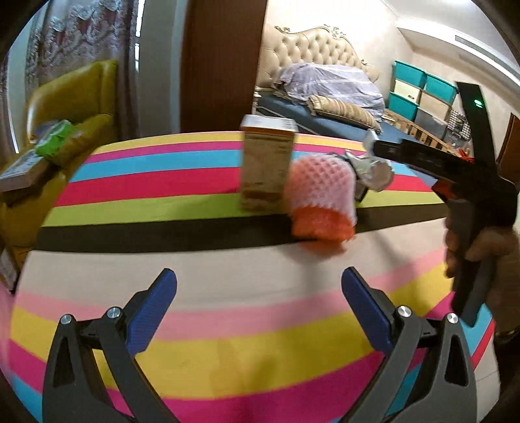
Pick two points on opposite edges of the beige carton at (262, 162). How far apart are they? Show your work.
Physical span ≈ 4.7 cm
Endpoints: (242, 162), (289, 163)
Apparent span = √((289 − 242)² + (163 − 162)²) = 47 px
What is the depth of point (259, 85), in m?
1.654
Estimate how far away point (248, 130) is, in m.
0.173
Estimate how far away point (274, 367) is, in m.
0.114
